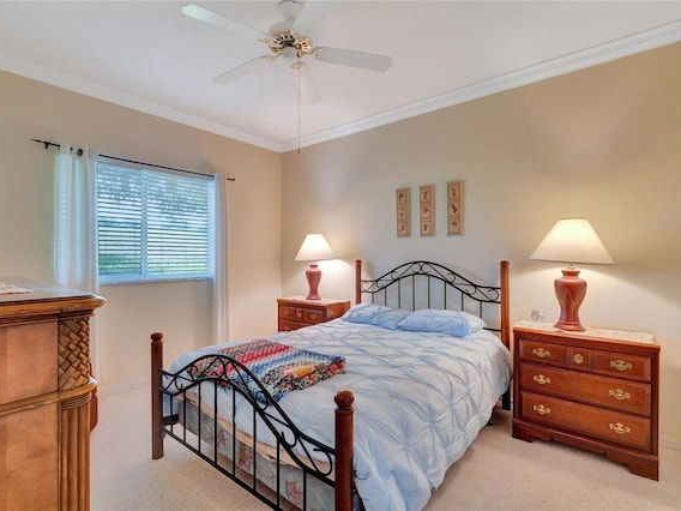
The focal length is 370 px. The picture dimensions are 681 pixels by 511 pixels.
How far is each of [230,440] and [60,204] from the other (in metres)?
2.42

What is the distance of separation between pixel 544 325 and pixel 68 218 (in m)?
3.79

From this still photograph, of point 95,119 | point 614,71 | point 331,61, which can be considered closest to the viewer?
point 331,61

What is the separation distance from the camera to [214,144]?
13.3 ft

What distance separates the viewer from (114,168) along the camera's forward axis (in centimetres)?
332

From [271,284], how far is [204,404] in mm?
2750

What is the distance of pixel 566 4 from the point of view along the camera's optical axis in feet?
7.21

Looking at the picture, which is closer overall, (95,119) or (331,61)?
(331,61)

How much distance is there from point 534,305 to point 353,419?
222 cm

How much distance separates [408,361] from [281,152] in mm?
3531

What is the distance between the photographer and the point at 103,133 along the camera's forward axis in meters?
3.22

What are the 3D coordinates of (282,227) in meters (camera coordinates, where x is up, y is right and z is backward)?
(0.37, -0.78, -4.84)

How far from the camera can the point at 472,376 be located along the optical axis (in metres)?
2.25

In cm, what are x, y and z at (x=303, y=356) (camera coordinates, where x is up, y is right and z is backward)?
(-58, -21, -207)

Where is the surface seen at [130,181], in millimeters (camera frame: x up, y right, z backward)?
(701, -2003, -3426)

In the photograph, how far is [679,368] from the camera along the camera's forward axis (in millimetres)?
2463

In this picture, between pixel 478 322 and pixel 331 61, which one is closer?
pixel 331 61

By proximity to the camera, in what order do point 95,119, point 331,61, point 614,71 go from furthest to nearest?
point 95,119, point 614,71, point 331,61

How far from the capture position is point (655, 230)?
252cm

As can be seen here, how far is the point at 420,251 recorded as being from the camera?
11.9 feet

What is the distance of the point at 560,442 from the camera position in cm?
245

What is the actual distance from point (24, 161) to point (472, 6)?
3.39 meters

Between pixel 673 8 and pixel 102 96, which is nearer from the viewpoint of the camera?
pixel 673 8
